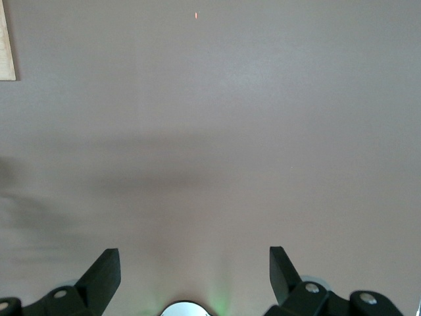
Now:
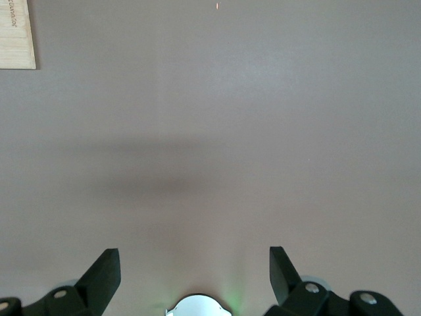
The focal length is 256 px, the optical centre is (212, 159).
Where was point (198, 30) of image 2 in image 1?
[177, 40]
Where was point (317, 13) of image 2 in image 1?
[296, 21]
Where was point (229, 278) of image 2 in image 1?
[216, 285]
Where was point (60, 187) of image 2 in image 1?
[44, 197]
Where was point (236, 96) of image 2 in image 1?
[217, 105]
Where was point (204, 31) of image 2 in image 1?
[183, 40]
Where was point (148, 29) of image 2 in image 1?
[128, 40]
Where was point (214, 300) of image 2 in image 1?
[201, 307]
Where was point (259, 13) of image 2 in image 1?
[238, 22]
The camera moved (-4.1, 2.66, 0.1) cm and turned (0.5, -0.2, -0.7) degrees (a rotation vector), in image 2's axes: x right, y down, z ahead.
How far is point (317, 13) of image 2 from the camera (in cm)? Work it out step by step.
Match in image 1: (296, 21)
Lens distortion: small
With the camera's turn undone = (296, 21) rotated by (-0.5, 0.2, 0.7) degrees = (298, 25)
Shift in x = 298 − 317 = -19 px
Pixels from centre = 298 − 212 = 86 px
Depth = (focal length × move right − pixels from centre × move ahead) / shift = (256 × (-4.1) − 86 × 0.1) / (-19) = (-1049.6 − 8.6) / (-19) = -1058.2 / (-19) = 55.7 cm
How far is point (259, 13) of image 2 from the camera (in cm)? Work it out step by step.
Match in image 1: (238, 22)
Lens distortion: small
With the camera's turn undone = (238, 22) rotated by (-0.5, 0.2, 0.7) degrees = (240, 25)
Shift in x = 240 − 259 = -19 px
Pixels from centre = 240 − 212 = 28 px
Depth = (focal length × move right − pixels from centre × move ahead) / shift = (256 × (-4.1) − 28 × 0.1) / (-19) = (-1049.6 − 2.8) / (-19) = -1052.4 / (-19) = 55.4 cm
